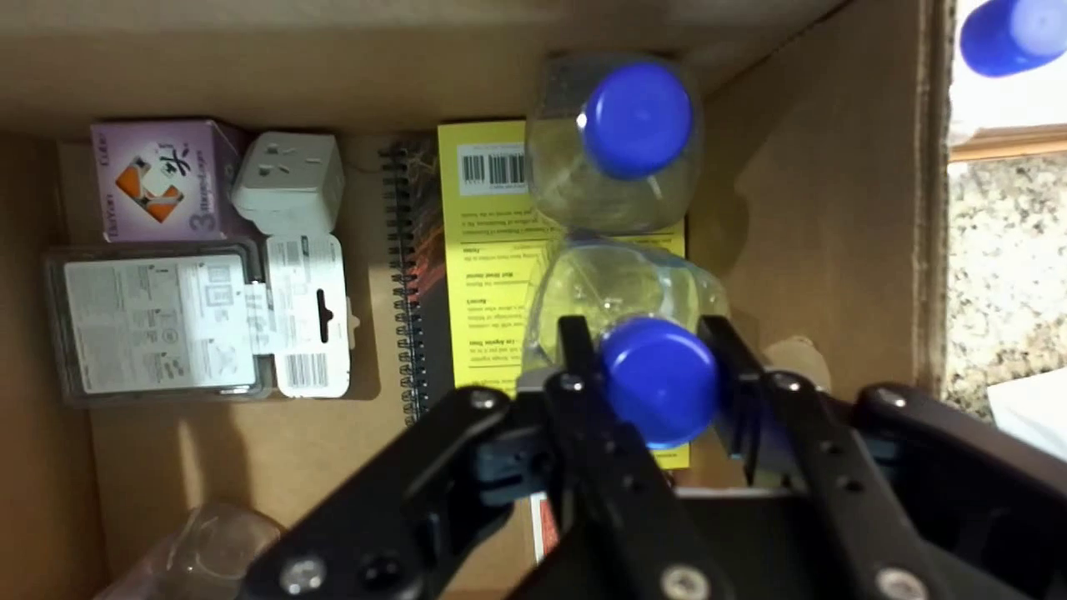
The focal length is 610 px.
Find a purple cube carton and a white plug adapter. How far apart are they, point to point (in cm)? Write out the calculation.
Purple cube carton: at (168, 161), depth ~ 31.6 cm
White plug adapter: at (290, 180), depth ~ 32.9 cm
Difference across the image ~ 5.8 cm
Depth difference = 32.9 - 31.6 = 1.3 cm
Total distance = sqrt(difference across the image**2 + depth difference**2) = sqrt(5.8**2 + 1.3**2) = 5.9 cm
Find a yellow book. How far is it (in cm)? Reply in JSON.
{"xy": [498, 236], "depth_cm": 34.9}
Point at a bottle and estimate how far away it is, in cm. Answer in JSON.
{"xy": [613, 122], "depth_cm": 16.5}
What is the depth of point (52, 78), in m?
0.23
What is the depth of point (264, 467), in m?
0.40
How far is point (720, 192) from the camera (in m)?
0.29
